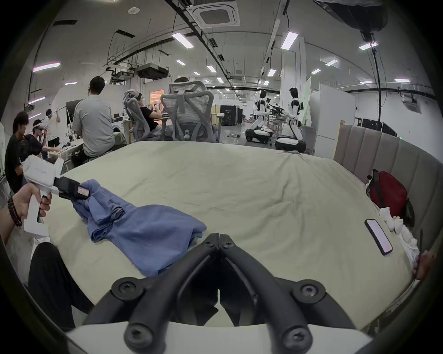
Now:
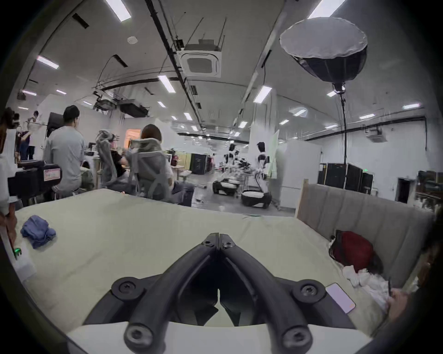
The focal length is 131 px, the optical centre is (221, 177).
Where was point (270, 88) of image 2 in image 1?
[296, 34]
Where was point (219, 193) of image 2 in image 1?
[253, 141]
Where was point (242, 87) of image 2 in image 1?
[266, 35]
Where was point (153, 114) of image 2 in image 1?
[174, 73]
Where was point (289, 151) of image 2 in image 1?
[323, 99]
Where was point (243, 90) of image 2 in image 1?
[267, 38]
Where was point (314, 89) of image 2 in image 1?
[344, 38]
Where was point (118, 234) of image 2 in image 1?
[160, 167]
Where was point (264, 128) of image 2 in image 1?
[295, 76]
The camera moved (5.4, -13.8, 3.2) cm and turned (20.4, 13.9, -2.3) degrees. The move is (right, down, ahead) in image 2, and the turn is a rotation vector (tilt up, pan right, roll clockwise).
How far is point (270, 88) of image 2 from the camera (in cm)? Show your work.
Same point in image 1: (296, 34)
Lens distortion: too large to triangulate
Depth by eye ≈ 318.0 cm
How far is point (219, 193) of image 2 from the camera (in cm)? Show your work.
Same point in image 1: (253, 141)
Lens distortion: small
Corrected for the turn = (253, 141) rotated by (-20.4, -13.9, 2.3) degrees = (220, 190)
Shift in y = 190 − 193 = -3 px, too small to triangulate
Depth by eye ≈ 378.5 cm
